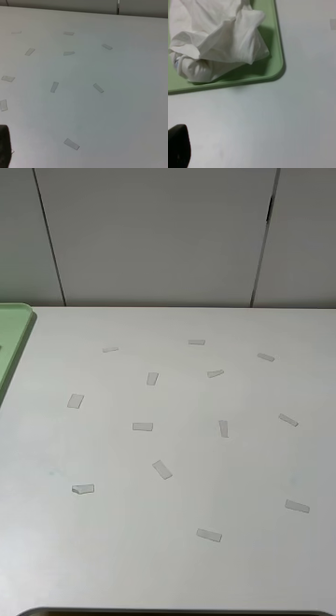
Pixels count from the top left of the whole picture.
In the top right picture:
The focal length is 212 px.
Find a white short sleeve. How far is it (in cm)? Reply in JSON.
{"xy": [217, 38], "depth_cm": 32.2}
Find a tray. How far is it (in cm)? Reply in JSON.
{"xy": [276, 52], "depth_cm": 42.4}
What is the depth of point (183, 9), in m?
0.42
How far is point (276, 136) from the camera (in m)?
0.37
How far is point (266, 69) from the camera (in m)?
0.41
